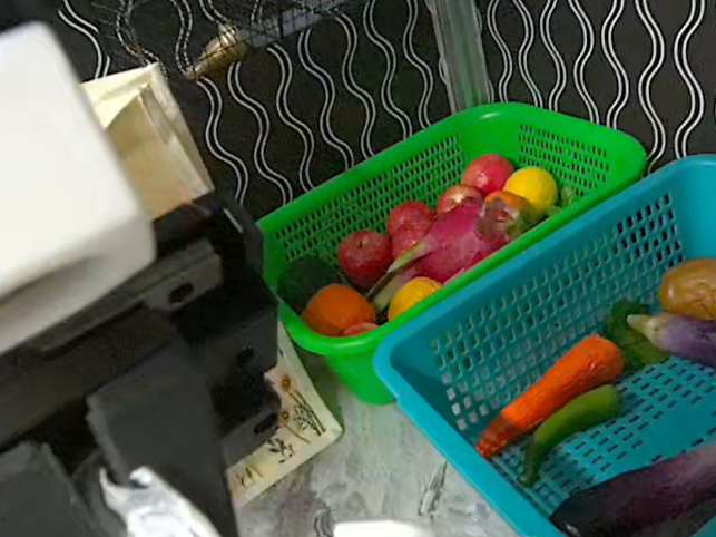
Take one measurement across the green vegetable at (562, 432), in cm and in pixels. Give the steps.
Real size ≈ 9.0 cm
Opposite edges: (523, 465), (616, 389)
Apparent size = √((616 - 523)² + (465 - 389)²) = 120 px
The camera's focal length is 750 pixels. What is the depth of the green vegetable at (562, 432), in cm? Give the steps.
Depth = focal length · real size / apparent size = 750 · 9.0 / 120 = 56.2 cm
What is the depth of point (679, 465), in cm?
48.3
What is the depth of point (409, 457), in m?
0.600
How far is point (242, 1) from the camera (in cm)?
72.5
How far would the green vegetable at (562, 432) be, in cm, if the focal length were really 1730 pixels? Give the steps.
Depth = focal length · real size / apparent size = 1730 · 9.0 / 120 = 129.8 cm
